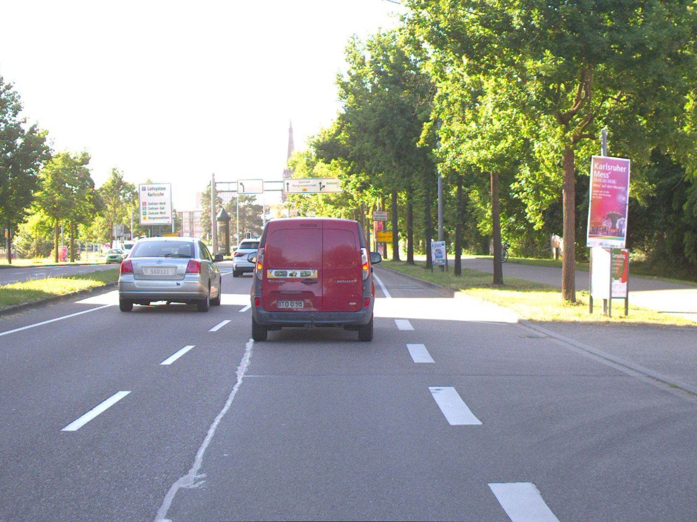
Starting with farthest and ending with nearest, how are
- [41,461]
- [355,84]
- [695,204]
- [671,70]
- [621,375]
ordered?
[355,84], [695,204], [671,70], [621,375], [41,461]

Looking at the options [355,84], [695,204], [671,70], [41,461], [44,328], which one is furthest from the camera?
[355,84]

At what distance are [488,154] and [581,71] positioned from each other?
1113 centimetres

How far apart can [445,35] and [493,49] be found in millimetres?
1000

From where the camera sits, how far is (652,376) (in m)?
16.5

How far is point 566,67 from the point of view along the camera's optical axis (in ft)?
84.5

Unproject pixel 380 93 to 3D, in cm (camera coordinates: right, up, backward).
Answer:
(147, 755, -6754)

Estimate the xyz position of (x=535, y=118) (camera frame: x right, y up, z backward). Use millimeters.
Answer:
(3908, 2954, -31247)

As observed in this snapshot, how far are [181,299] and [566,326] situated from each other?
24.9 ft

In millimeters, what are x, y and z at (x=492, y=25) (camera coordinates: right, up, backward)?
(2737, 4448, -28345)

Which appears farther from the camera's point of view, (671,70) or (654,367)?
(671,70)

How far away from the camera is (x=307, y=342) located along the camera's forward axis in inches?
829

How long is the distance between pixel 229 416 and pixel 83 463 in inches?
111

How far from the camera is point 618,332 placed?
23142 millimetres

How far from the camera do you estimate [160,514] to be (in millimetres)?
8189

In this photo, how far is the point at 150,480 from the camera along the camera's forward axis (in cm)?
928

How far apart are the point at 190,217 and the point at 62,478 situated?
63.4 metres

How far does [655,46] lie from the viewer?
85.2 feet

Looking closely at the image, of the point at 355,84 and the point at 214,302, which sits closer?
the point at 214,302

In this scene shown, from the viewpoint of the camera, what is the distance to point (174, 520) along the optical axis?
26.4 feet

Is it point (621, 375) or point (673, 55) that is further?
point (673, 55)

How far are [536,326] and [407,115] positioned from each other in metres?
33.5

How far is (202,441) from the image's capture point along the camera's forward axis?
36.4 feet
